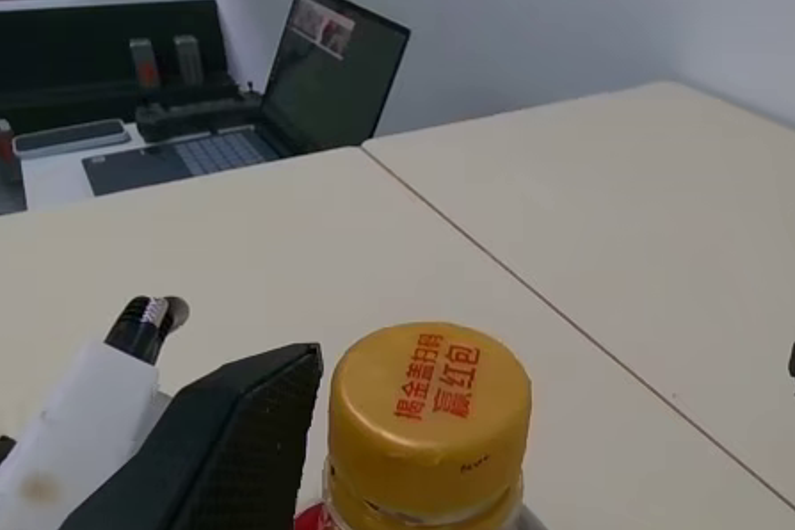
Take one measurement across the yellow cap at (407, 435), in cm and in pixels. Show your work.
Real size ≈ 2.7 cm
Edges: (330, 426), (523, 450)
Size in pixels = √((523 - 330)² + (450 - 426)²) = 194 px
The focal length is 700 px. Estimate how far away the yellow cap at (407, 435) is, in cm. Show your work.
Depth = focal length × real size / size in pixels = 700 × 2.7 / 194 = 9.7 cm
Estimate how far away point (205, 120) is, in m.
0.956
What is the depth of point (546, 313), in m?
0.431
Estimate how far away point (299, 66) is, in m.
0.997
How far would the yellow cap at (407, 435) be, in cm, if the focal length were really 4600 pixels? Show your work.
Depth = focal length × real size / size in pixels = 4600 × 2.7 / 194 = 64.0 cm
